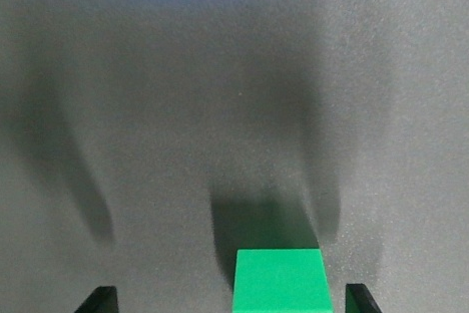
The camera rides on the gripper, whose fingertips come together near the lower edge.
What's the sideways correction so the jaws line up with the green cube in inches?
0.7 inches to the right

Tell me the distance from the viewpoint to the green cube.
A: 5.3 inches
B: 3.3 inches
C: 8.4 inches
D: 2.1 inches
A

